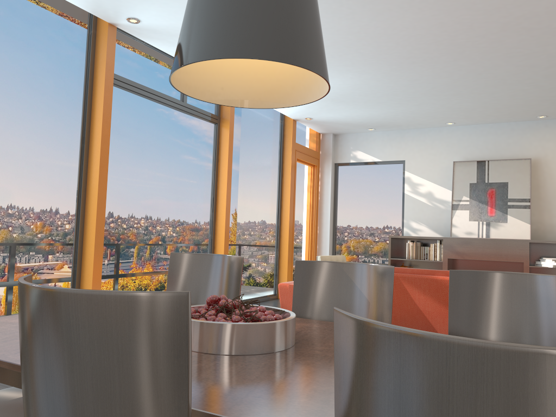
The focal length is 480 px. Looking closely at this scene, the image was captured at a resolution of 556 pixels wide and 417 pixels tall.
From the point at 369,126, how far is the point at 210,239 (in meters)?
3.88

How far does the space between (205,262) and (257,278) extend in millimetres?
5209

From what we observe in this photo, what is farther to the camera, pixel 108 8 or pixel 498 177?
pixel 498 177

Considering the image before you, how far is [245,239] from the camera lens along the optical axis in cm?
748

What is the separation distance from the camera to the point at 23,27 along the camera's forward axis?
4.23 m

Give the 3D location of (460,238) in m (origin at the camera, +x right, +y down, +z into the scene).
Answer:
(2.93, 0.54, 7.75)

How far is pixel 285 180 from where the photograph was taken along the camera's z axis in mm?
8466

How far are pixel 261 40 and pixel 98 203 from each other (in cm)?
371

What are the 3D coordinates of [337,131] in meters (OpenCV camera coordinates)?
(1.16, -1.41, 9.35)

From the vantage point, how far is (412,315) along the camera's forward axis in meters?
4.00

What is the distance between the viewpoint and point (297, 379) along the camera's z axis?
48.7 inches

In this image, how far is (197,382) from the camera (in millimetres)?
1183

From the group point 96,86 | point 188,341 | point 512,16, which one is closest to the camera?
point 188,341

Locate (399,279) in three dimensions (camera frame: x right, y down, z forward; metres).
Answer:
(1.01, 0.63, 4.02)

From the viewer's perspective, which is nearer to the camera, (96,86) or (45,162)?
(45,162)

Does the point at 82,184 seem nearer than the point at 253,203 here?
Yes

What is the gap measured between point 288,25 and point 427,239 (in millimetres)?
7555

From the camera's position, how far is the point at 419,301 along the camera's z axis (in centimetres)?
396

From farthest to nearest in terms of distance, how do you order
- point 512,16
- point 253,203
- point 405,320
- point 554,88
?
point 253,203
point 554,88
point 512,16
point 405,320

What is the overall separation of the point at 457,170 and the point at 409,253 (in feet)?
5.54

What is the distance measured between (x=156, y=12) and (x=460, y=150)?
19.5ft

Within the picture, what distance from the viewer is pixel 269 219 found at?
8.15 metres

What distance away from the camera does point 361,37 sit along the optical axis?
195 inches
